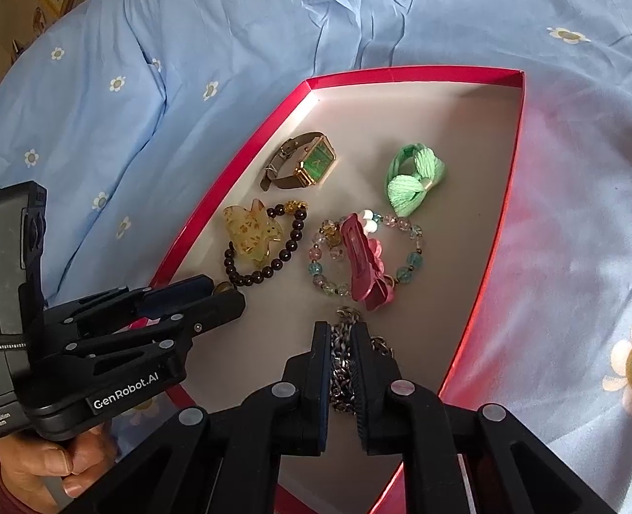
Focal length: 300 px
Prompt: Can you estimate how far pixel (395, 53) is from pixel (438, 223), in cm? Number only.
Response: 22.0

Prompt: distance from camera to pixel (566, 124), in cm? Number only.
Response: 13.3

Prompt: What is the direct line distance between pixel (566, 124) and pixel (131, 351), in cm? Number only.
Response: 27.9

Prompt: Checking: how far is pixel (474, 122) from my camera right now, in cm? Number only.
Response: 17.3

Prompt: in the picture how much farther away pixel (131, 351) is than pixel (528, 391)
In cm, please. Number only.
Response: 2.1

